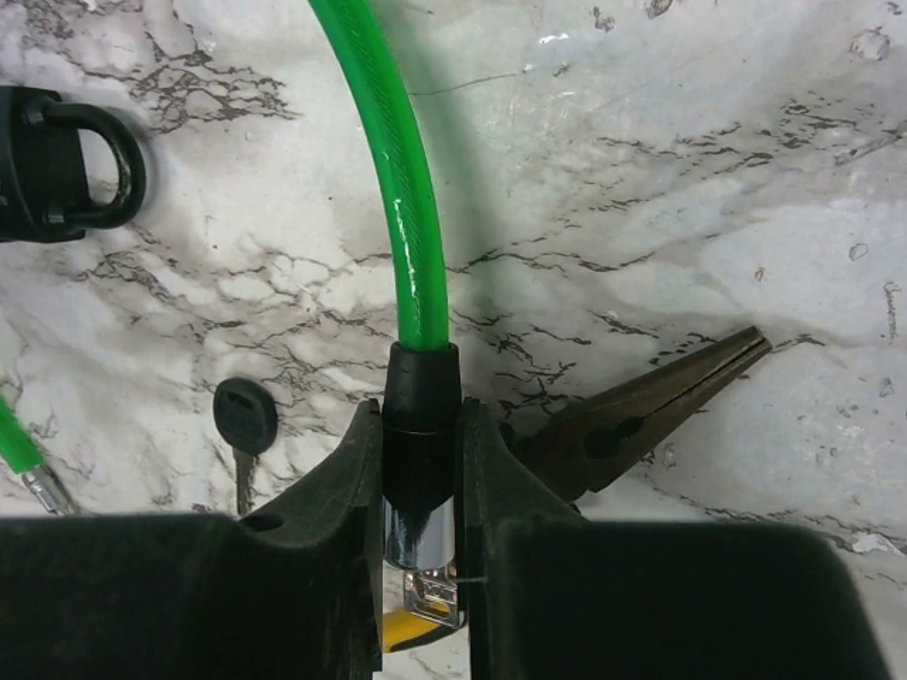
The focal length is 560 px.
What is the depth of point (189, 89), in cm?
17.7
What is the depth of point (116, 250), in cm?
21.3
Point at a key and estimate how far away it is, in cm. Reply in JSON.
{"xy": [244, 404], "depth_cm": 20.1}
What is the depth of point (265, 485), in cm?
21.5
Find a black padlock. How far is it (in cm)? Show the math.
Position in the image: (48, 206)
Edges: (72, 104), (72, 238)
Span in the image = 238 − 104 = 134 px
True span ≈ 4.9 cm
Depth = focal length × true span / span in the image = 560 × 4.9 / 134 = 20.5 cm
